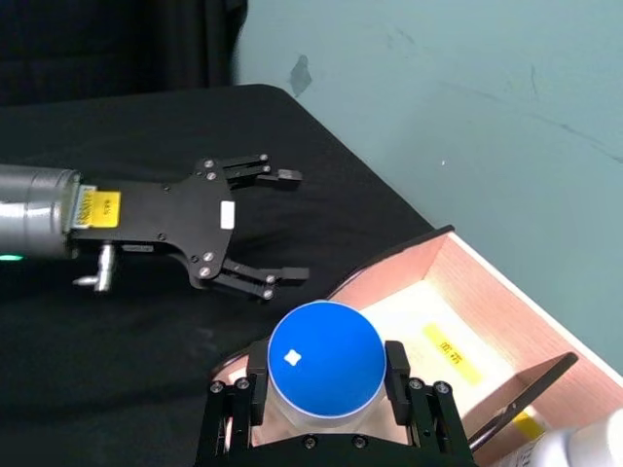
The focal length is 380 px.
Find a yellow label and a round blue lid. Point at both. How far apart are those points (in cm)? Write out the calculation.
Yellow label: pixel (451, 352), depth ~ 26.8 cm
Round blue lid: pixel (325, 349), depth ~ 15.6 cm
Offset in the image plane ~ 10.0 cm
Depth offset = 26.8 - 15.6 = 11.2 cm
Straight-line distance = sqrt(offset in the image plane**2 + depth offset**2) = sqrt(10.0**2 + 11.2**2) = 15.0 cm
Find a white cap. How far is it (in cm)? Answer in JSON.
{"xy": [596, 447], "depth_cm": 13.4}
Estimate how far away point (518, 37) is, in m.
0.354
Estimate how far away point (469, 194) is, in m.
0.450
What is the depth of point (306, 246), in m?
0.442
